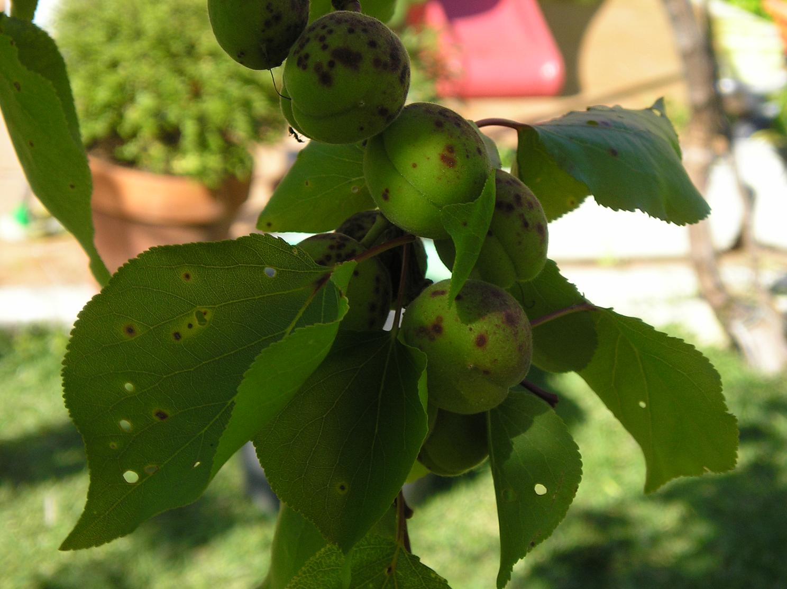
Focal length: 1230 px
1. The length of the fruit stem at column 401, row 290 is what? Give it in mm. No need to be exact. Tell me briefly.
29 mm or so.
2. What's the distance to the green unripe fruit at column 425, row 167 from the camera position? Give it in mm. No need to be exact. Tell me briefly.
Approximately 341 mm.
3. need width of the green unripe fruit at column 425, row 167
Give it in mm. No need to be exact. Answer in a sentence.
It's about 35 mm across.
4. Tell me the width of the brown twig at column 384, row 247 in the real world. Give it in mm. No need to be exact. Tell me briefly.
Approximately 2 mm.
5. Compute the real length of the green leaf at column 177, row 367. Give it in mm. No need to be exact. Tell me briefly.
100 mm.
